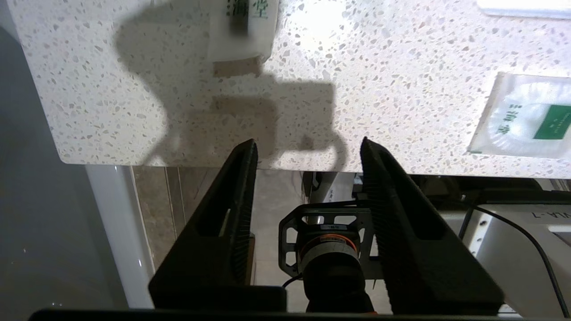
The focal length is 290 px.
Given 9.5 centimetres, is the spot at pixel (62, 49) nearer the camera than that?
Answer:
No
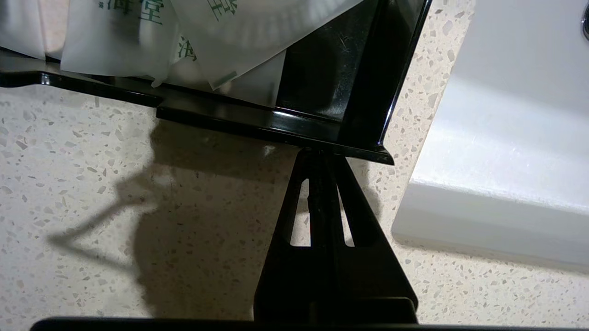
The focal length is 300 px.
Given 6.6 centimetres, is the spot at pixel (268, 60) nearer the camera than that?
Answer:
No
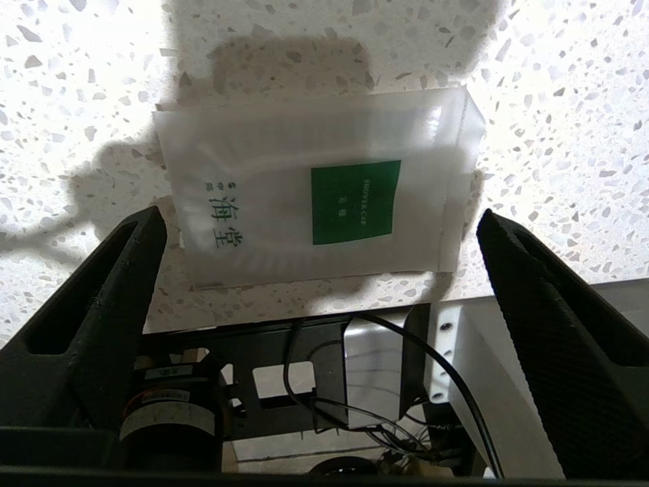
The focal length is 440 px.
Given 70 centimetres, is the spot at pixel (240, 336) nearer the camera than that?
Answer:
Yes
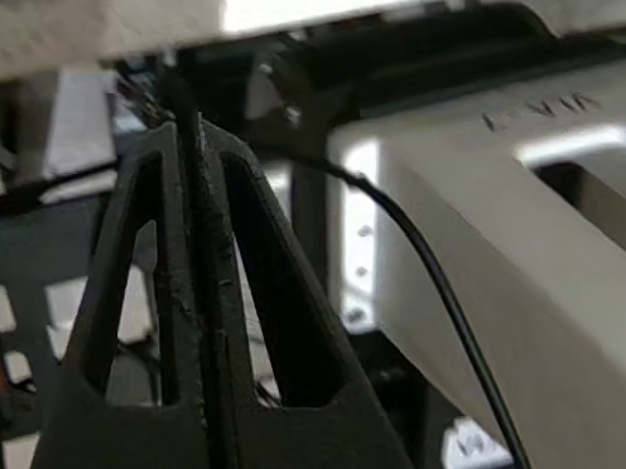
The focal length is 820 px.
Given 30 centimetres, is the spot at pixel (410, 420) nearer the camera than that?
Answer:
No
